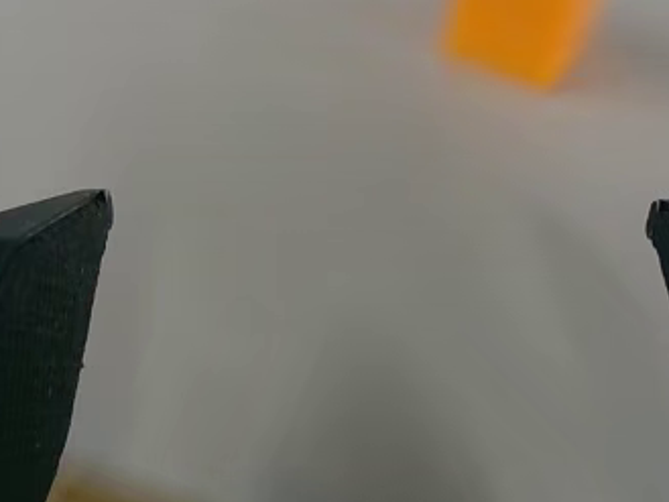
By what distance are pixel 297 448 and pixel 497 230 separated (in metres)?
0.062

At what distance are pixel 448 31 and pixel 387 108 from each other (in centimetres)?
3.5

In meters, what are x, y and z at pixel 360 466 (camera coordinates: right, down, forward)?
(0.004, 0.032, 0.122)

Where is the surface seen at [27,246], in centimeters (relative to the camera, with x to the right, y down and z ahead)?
(-2.9, 0.0, 7.6)

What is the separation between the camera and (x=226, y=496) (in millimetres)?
119

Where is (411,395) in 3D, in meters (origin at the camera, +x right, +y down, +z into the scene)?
(0.012, 0.023, 0.130)

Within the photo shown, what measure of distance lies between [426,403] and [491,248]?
0.039 m

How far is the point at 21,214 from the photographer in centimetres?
8.8

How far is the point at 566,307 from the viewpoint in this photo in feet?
0.467

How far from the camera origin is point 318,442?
0.125 meters

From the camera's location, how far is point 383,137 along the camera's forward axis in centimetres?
18.3

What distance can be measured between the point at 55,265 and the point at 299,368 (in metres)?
0.058

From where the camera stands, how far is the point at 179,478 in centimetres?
12.0

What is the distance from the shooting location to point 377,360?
135 millimetres

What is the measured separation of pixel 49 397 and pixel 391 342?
0.222ft

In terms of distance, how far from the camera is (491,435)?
0.125 m

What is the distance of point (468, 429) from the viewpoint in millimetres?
126
